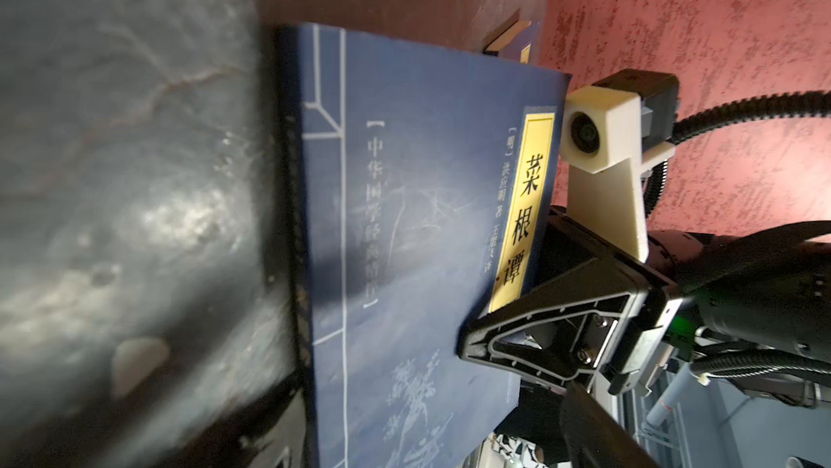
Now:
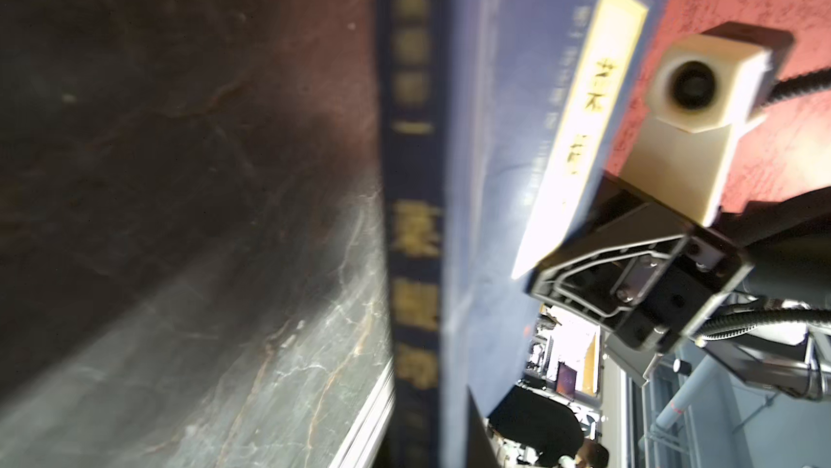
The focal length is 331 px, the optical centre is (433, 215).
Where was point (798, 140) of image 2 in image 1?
[784, 161]
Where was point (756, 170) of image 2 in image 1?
[747, 189]
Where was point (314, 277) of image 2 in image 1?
hidden
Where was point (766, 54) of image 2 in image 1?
moved
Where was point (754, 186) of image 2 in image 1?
[745, 204]
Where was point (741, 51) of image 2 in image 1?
moved
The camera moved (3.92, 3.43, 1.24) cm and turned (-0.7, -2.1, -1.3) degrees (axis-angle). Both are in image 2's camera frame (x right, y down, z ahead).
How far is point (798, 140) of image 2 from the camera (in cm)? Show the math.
In image 1: (784, 161)
Lens distortion: small
Without the rotation = (784, 161) rotated by (0.7, 2.1, 1.3) degrees = (813, 163)
Shift in y = 163 - 140 = 23 px
Pixels from centre = 163 - 215 = -52 px
Depth = (focal length × move down - pixels from centre × move ahead) / shift = (331 × 3.43 - (-52) × 1.24) / 23 = (1135.33 - (-64.48)) / 23 = 1199.81 / 23 = 52.2 cm
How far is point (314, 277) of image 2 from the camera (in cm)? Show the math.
In image 1: hidden, so can't triangulate
Estimated depth ≈ 15.5 cm
